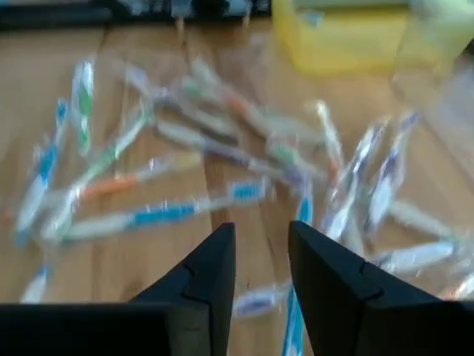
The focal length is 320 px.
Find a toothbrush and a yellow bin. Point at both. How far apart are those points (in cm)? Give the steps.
Toothbrush: at (38, 188), depth ≈ 28.2 cm
Yellow bin: at (339, 40), depth ≈ 39.0 cm
Difference in the image plane ≈ 35.0 cm
Depth difference = 39.0 - 28.2 = 10.8 cm
Distance = √(difference in the image plane² + depth difference²) = √(35.0² + 10.8²) = 36.6 cm
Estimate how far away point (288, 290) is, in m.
0.23
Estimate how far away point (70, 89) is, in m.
0.40
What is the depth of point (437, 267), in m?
0.25
